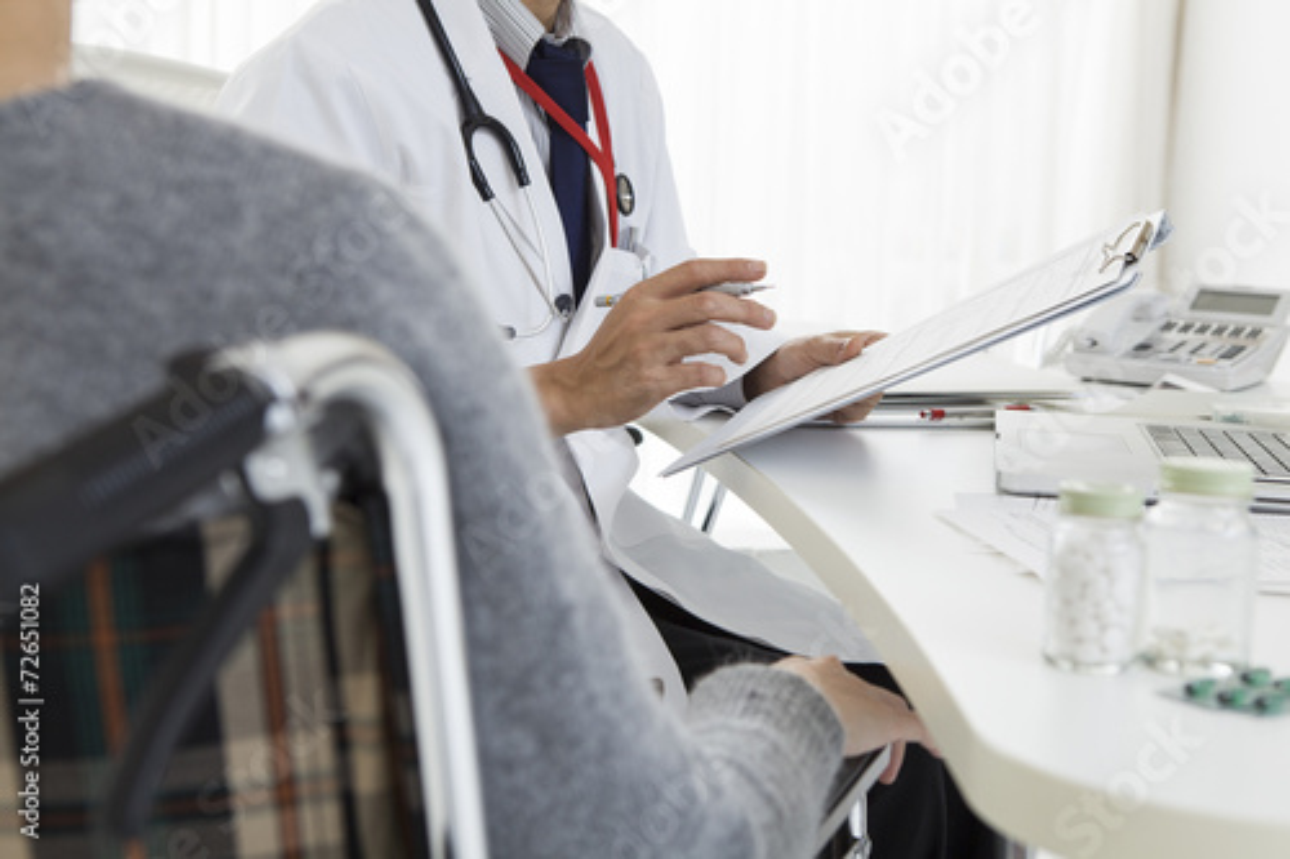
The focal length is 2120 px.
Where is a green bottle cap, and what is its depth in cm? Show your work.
Location: (1206, 478)
Edge pixels: (1162, 473), (1252, 481)
Size in pixels = √((1252 − 1162)² + (481 − 473)²) = 90 px
Actual size ≈ 3.8 cm
Depth = focal length × actual size ÷ size in pixels = 2120 × 3.8 ÷ 90 = 89.5 cm
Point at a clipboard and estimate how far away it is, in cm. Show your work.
Location: (948, 336)
Edge pixels: (664, 470), (1170, 233)
Size in pixels = √((1170 − 664)² + (470 − 233)²) = 559 px
Actual size ≈ 31.5 cm
Depth = focal length × actual size ÷ size in pixels = 2120 × 31.5 ÷ 559 = 119.5 cm
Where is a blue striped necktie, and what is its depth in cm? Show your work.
Location: (566, 150)
Edge pixels: (555, 45), (581, 297)
Size in pixels = √((581 − 555)² + (297 − 45)²) = 253 px
Actual size ≈ 18.4 cm
Depth = focal length × actual size ÷ size in pixels = 2120 × 18.4 ÷ 253 = 154.2 cm
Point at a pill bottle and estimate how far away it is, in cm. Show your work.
Location: (1200, 568)
Edge pixels: (1195, 674), (1206, 460)
Size in pixels = √((1206 − 1195)² + (674 − 460)²) = 214 px
Actual size ≈ 9.1 cm
Depth = focal length × actual size ÷ size in pixels = 2120 × 9.1 ÷ 214 = 90.1 cm
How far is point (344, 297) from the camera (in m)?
0.750
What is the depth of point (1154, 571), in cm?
91.2
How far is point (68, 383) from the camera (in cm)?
75.3
